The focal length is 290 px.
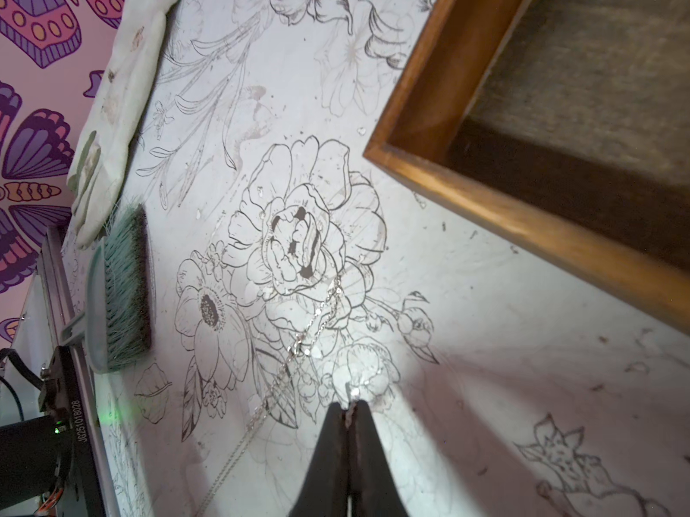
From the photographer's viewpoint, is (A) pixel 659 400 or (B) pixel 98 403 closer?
(A) pixel 659 400

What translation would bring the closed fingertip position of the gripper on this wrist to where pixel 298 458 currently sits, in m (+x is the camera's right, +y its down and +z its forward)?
(-0.023, 0.039, 0.043)

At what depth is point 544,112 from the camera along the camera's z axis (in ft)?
0.30

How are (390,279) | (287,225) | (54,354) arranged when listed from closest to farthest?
(390,279) → (287,225) → (54,354)

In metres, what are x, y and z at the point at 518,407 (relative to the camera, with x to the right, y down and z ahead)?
(0.054, 0.044, 0.092)

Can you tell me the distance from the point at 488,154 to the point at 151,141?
0.952 ft

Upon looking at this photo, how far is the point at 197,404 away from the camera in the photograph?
189 millimetres

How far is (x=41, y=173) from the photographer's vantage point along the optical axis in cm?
40.8

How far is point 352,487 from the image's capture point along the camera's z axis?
2.82 inches

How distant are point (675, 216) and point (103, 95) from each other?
46.7cm

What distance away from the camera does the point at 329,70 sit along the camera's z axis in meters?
0.15

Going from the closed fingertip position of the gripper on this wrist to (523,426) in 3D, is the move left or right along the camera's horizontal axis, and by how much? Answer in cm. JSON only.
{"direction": "right", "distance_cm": 5.4}

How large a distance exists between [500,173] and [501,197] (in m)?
0.04

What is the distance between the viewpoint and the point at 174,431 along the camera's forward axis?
20.0 cm

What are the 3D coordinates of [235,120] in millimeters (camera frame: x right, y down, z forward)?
(-73, -86, 193)

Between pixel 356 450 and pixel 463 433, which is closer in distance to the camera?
pixel 356 450

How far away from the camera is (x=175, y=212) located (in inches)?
8.96

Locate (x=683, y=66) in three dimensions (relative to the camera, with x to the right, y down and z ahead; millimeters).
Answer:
(88, -47, 75)

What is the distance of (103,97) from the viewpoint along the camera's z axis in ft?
1.07

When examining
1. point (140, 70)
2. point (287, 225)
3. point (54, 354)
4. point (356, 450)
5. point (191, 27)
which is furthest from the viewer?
point (54, 354)

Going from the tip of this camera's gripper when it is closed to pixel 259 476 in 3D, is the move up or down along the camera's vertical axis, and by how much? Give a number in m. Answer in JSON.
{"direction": "down", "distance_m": 0.056}

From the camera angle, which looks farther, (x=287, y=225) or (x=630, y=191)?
(x=287, y=225)

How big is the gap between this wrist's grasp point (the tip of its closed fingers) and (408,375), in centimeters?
2.9

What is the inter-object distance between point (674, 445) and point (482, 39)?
0.384 feet

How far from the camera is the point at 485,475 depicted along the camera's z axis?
95mm

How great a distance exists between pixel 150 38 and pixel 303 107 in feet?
0.71

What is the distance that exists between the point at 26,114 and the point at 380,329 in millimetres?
524
